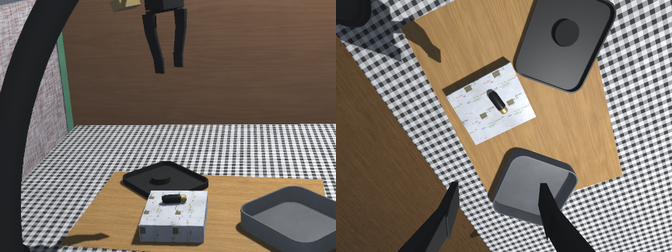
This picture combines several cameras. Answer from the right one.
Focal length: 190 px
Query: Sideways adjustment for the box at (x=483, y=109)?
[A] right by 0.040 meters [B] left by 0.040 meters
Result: [B] left by 0.040 meters
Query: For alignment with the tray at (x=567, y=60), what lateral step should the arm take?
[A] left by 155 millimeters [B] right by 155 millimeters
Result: [B] right by 155 millimeters
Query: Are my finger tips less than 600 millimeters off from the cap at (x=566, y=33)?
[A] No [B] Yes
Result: [B] Yes
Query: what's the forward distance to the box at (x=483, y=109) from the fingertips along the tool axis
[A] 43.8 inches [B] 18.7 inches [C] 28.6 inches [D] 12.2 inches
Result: [D] 12.2 inches
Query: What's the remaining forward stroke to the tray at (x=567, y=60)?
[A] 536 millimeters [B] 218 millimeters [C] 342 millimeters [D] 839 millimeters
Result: [C] 342 millimeters
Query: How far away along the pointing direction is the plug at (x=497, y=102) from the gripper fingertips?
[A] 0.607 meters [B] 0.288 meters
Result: [B] 0.288 meters
